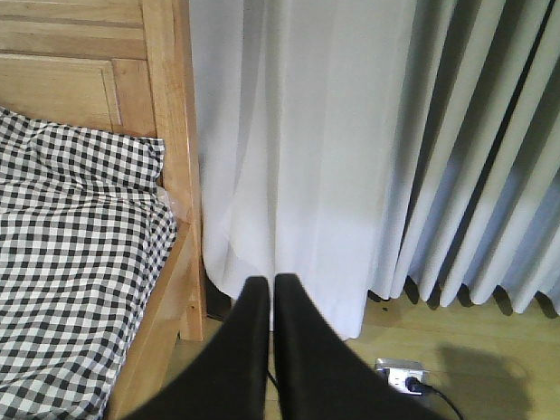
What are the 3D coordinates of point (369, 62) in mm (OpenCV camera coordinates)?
(170, -280, 850)

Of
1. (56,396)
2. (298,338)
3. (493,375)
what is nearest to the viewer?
(298,338)

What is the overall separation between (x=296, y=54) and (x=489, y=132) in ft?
1.610

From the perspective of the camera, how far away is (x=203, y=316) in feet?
3.878

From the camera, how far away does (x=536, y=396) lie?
1161 millimetres

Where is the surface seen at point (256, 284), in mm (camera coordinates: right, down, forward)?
(-6, 18, 111)

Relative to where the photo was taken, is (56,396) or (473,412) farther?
(473,412)

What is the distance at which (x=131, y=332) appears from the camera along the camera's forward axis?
668mm

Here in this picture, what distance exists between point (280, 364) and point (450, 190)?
1.144 meters

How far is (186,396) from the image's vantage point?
0.067 metres

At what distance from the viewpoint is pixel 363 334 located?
128.2 centimetres

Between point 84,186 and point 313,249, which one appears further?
point 313,249

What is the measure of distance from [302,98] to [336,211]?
10.89 inches

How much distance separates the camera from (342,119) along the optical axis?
912 mm

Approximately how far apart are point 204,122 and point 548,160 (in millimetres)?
789

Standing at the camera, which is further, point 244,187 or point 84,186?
point 244,187

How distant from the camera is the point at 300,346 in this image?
8.4 centimetres

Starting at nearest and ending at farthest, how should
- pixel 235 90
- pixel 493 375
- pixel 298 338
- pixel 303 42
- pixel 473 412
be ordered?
pixel 298 338
pixel 303 42
pixel 235 90
pixel 473 412
pixel 493 375

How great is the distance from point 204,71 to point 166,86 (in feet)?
0.431

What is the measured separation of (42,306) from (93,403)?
6.61 inches

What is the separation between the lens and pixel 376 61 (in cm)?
84.7

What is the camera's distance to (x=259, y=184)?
39.03 inches

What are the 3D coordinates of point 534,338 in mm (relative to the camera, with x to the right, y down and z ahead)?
(717, 363, 1305)
